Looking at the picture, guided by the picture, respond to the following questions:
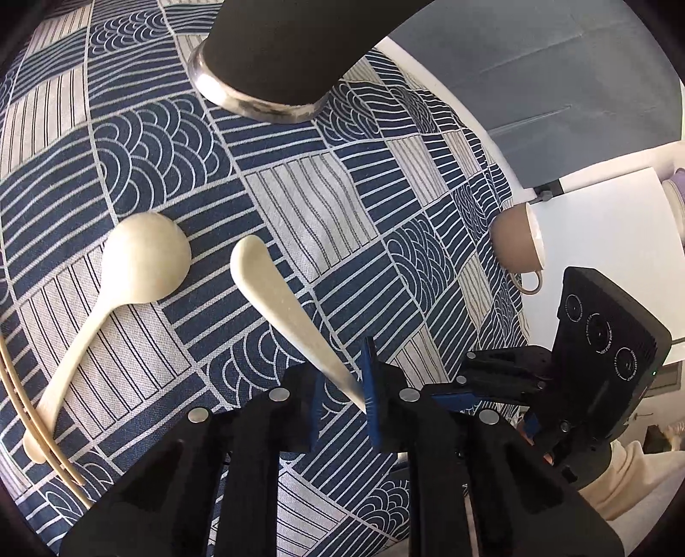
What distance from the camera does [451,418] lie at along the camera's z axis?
0.216 feet

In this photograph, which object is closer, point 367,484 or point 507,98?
point 367,484

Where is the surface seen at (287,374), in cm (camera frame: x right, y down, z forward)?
(-2.0, 3.5, 9.2)

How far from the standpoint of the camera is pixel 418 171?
24.0 centimetres

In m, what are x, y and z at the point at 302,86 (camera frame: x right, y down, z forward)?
(-0.024, -0.121, 0.133)

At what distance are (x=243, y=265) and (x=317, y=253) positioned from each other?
0.085 meters

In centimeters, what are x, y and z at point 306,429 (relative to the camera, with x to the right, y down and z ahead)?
(-1.1, 4.6, 7.1)

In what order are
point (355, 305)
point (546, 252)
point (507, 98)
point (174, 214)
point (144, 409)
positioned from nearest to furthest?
1. point (144, 409)
2. point (174, 214)
3. point (355, 305)
4. point (507, 98)
5. point (546, 252)

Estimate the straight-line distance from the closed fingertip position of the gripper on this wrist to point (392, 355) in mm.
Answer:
64

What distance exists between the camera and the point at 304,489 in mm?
120

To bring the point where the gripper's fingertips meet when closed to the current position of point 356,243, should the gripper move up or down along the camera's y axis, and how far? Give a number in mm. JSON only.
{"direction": "up", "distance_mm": 59}

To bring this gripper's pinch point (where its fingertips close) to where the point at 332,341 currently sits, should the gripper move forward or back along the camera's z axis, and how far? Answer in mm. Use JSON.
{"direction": "forward", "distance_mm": 21}

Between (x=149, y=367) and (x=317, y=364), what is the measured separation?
0.077 meters

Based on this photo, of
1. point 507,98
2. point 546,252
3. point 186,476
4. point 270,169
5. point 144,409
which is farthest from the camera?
point 546,252

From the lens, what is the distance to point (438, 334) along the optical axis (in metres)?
0.216

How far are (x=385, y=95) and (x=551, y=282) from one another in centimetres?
67.9

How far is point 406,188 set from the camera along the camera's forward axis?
0.735 ft

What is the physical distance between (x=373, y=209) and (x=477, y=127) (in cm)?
43.6

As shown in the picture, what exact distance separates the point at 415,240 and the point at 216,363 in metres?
0.176

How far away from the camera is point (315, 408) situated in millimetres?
80

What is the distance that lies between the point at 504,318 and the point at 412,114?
303 mm

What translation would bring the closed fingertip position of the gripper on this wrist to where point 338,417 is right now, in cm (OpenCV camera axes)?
(-0.1, 5.0, 1.4)

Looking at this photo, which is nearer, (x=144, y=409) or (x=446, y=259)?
(x=144, y=409)

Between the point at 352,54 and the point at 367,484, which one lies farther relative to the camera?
the point at 367,484

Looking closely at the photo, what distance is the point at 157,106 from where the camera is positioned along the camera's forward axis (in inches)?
4.01

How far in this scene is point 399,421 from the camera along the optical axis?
74 millimetres

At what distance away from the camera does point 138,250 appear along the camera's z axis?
0.085 m
